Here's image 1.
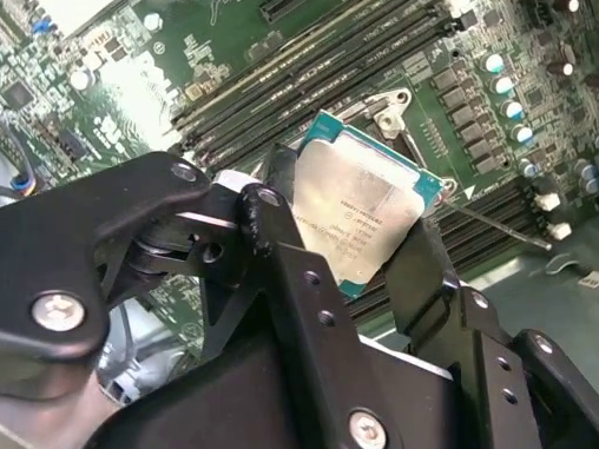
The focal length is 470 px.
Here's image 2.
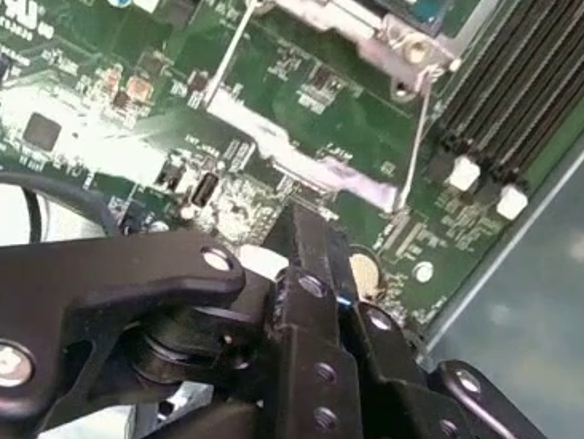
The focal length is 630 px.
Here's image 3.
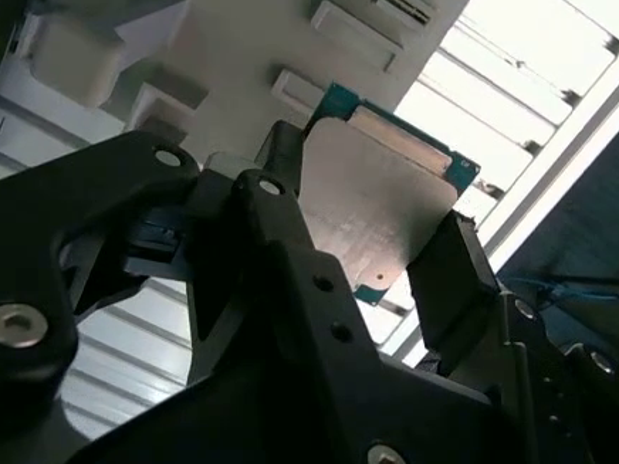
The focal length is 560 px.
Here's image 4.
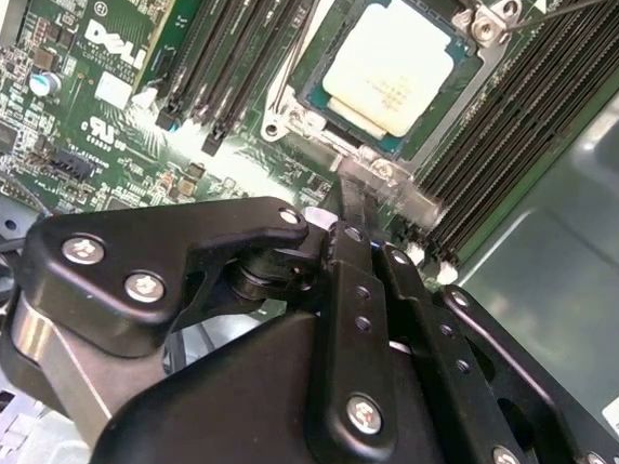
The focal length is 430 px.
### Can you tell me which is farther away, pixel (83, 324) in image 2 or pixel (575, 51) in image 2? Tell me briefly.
Pixel (575, 51) in image 2 is further.

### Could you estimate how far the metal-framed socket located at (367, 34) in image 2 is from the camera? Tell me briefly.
Around 21 cm.

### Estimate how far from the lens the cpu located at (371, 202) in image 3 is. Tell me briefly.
Close to 14 cm.

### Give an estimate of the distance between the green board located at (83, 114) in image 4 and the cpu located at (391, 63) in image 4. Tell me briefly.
Straight line: 14 cm.

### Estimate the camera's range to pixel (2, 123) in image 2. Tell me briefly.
It's 22 cm away.

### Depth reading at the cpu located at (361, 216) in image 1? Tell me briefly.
It's 14 cm away.

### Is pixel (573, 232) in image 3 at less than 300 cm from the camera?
Yes.

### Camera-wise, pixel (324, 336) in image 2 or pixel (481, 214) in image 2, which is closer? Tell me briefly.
That's pixel (324, 336) in image 2.

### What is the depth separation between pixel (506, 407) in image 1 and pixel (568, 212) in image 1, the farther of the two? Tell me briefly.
Something like 18 cm.

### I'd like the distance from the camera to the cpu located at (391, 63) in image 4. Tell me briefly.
17 cm or so.

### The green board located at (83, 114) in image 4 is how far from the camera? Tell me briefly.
Around 19 cm.

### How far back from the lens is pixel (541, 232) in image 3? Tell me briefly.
About 131 cm from the camera.

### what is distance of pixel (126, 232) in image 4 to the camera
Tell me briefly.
Somewhere near 8 cm.

